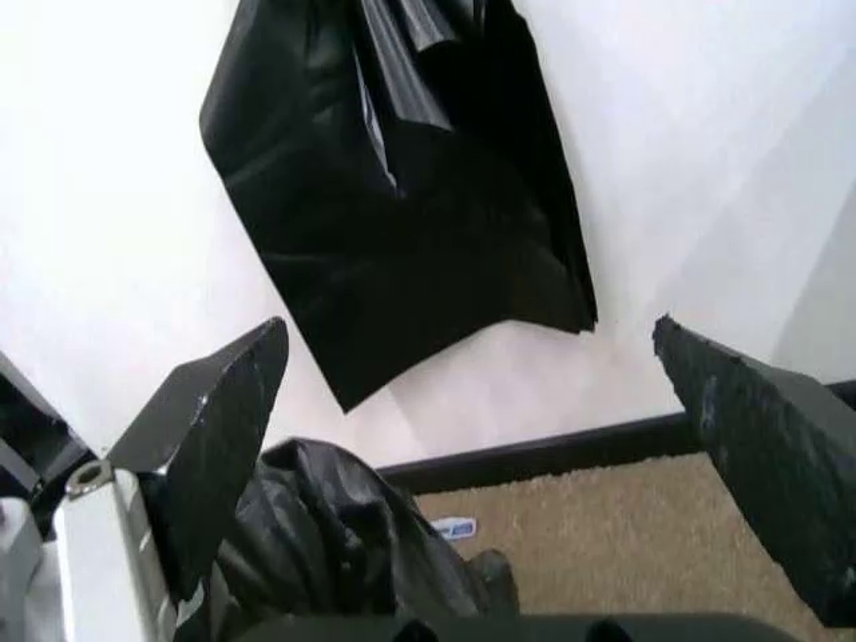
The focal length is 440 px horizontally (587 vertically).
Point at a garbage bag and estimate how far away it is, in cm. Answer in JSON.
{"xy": [323, 137], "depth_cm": 38.1}
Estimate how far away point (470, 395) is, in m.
0.579
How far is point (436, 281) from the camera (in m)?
0.458
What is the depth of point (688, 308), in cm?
45.7
